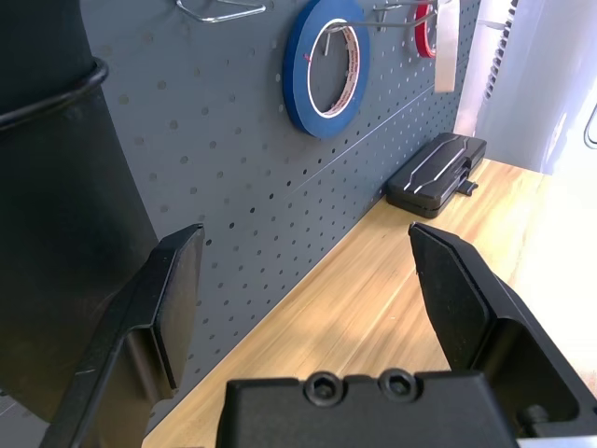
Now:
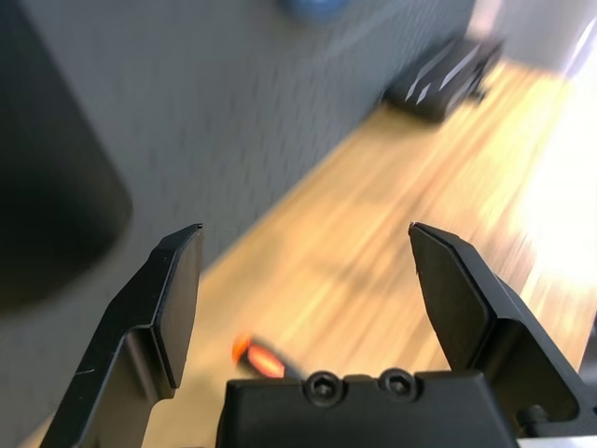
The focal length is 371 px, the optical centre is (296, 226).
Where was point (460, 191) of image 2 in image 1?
hidden
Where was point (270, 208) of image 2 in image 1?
[281, 298]
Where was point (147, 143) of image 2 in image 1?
hidden
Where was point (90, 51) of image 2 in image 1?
[143, 178]
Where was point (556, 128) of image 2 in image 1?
[542, 218]
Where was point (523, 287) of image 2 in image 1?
hidden
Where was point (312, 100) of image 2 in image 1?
[319, 200]
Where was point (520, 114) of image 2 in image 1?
[508, 205]
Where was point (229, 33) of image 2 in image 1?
[253, 153]
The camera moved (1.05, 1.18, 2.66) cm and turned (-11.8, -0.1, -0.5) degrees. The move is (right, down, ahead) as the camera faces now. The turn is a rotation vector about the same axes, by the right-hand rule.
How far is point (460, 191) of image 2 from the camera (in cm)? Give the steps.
Same point in image 1: hidden, so can't triangulate
Depth by eye ~ 39.3 cm
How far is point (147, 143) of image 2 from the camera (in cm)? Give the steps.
Same point in image 1: hidden, so can't triangulate
Depth by eye ~ 22.1 cm
